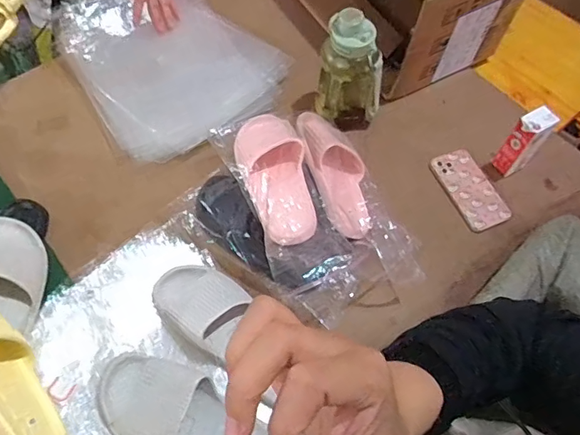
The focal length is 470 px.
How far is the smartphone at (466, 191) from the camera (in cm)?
86.7
